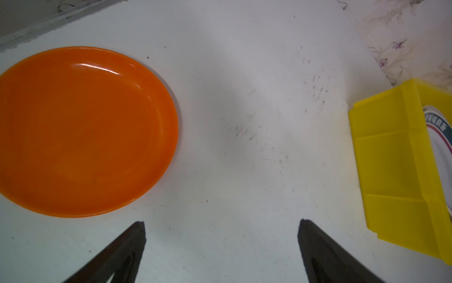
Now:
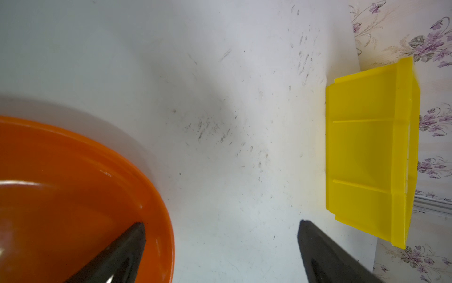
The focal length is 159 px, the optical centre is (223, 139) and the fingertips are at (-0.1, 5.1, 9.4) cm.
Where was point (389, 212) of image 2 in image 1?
[430, 223]
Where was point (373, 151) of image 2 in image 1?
[399, 161]
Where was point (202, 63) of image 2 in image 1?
[238, 96]
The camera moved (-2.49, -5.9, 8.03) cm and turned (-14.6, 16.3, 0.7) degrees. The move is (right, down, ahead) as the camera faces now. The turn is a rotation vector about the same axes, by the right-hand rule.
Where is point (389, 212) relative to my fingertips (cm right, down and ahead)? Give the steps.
In image 1: (430, 223)
Lens distortion: small
Corrected for the turn = (430, 223) rotated by (14.6, -16.3, -0.7) degrees = (330, 162)
Disparity in x = 330 - 389 = -59 px
Pixels from centre = 330 - 223 = 107 px
Depth = (focal length * move right - pixels from centre * move ahead) / disparity = (159 * (-2.49) - 107 * 8.03) / (-59) = (-395.91 - 859.21) / (-59) = -1255.12 / (-59) = 21.3 cm
Right of the camera ~ 22.4 cm
Down from the camera ~ 9.2 cm
Offset = (right, down, depth) - fingertips = (22.4, 9.2, 21.3) - (-0.1, 5.1, 9.4) = (22.5, 4.1, 11.9) cm
Is that point where the fingertips would close? no
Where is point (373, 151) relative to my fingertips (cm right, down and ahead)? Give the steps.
In image 1: (399, 161)
Lens distortion: small
Corrected for the turn = (399, 161) rotated by (14.6, -16.3, -0.7) degrees = (321, 118)
Disparity in x = 321 - 373 = -52 px
Pixels from centre = 321 - 223 = 98 px
Depth = (focal length * move right - pixels from centre * move ahead) / disparity = (159 * (-2.49) - 98 * 8.03) / (-52) = (-395.91 - 786.94) / (-52) = -1182.85 / (-52) = 22.7 cm
Right of the camera ~ 21.5 cm
Down from the camera ~ 1.5 cm
Offset = (right, down, depth) - fingertips = (21.5, 1.5, 22.7) - (-0.1, 5.1, 9.4) = (21.6, -3.6, 13.3) cm
Is that point where the fingertips would close? no
